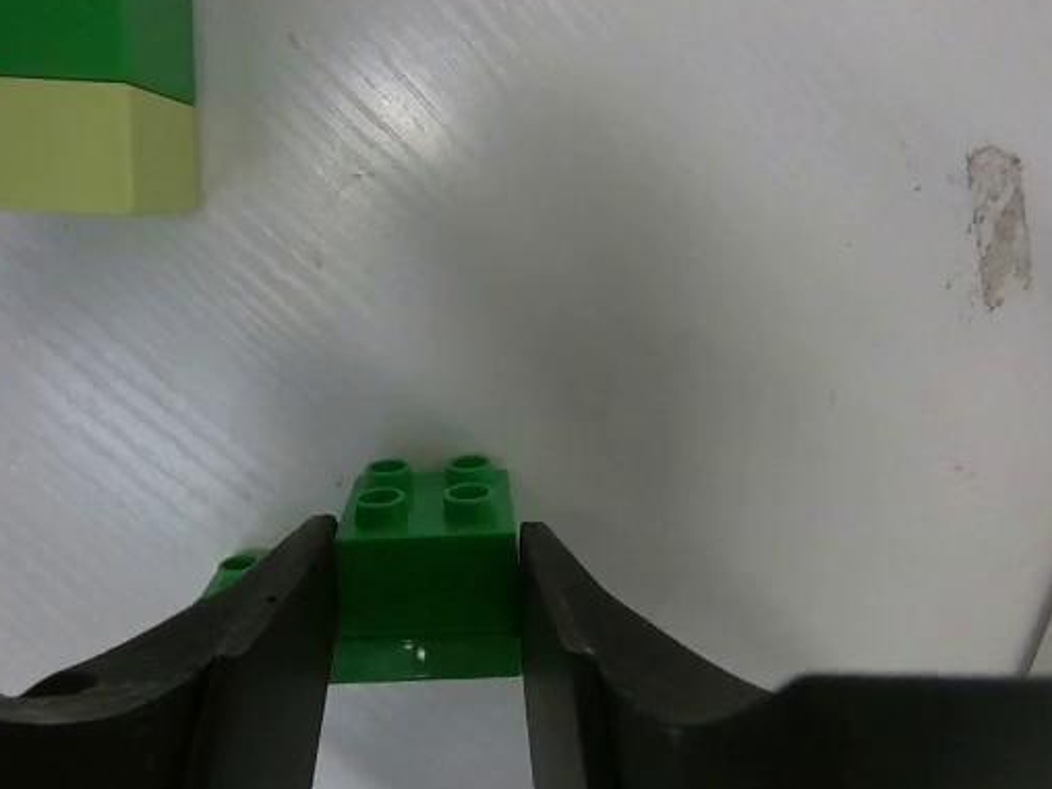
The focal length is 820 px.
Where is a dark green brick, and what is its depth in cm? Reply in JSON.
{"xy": [429, 533], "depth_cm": 13.7}
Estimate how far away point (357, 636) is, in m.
0.141
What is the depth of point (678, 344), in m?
0.159
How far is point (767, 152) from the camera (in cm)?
14.9
